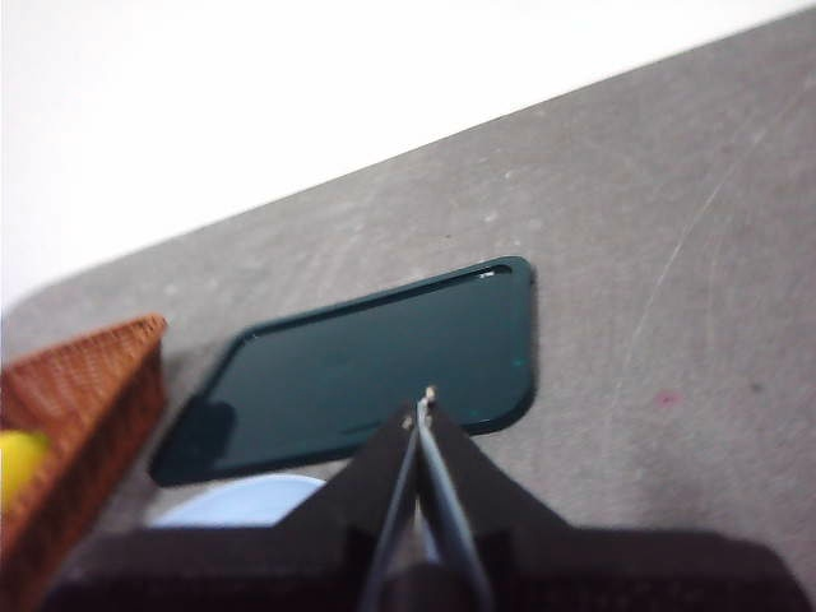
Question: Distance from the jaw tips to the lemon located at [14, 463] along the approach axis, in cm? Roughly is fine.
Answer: 20cm

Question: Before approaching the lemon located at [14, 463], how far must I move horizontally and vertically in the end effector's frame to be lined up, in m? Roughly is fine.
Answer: left: 0.26m and down: 0.16m

